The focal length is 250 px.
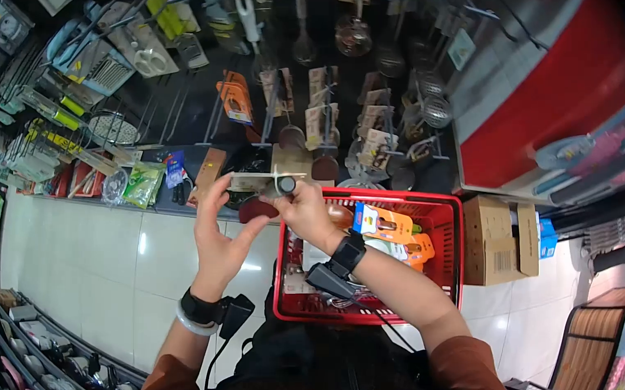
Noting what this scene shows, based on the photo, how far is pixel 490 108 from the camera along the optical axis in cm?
41.4

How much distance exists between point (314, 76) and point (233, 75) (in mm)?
211

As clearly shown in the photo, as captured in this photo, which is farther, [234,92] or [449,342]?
[234,92]

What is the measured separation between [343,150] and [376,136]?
565mm

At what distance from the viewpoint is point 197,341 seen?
0.281 meters

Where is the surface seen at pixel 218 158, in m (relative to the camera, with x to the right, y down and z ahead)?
(-0.465, -0.185, 1.193)

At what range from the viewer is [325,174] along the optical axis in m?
0.845

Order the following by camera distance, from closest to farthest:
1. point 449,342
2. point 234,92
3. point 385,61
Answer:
point 449,342
point 385,61
point 234,92

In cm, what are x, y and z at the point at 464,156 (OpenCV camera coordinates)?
(36.8, -9.5, 52.5)

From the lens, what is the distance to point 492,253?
1.545 ft

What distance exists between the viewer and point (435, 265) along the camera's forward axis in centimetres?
65.4

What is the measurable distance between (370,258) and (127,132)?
865 millimetres

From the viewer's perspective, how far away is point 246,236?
29.4cm

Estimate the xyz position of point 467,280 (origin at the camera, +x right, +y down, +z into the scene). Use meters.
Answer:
(0.396, 0.209, 0.524)

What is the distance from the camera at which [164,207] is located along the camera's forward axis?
44.92 inches

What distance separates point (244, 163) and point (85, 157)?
76.1 centimetres

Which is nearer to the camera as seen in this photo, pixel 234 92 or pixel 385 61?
pixel 385 61

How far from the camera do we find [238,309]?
0.987 feet

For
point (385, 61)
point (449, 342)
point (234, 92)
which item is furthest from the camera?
point (234, 92)

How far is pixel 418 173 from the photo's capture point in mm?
766

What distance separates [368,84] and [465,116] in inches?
10.44

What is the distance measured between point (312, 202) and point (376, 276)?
0.433ft

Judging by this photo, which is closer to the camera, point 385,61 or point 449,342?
point 449,342
